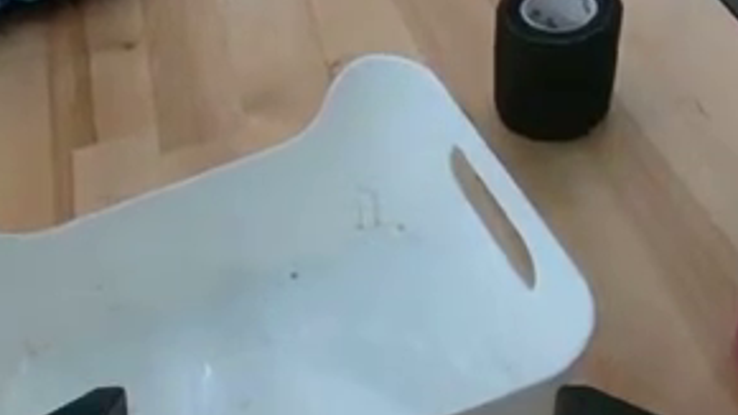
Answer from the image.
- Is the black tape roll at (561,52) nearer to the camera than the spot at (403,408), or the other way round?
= spot at (403,408)
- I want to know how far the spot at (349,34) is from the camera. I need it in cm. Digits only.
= 43.6
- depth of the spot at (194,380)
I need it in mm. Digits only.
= 302
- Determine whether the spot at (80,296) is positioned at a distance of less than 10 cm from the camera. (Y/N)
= N.
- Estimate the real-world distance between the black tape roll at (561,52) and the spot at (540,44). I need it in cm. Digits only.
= 0.8
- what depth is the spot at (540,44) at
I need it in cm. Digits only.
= 33.6
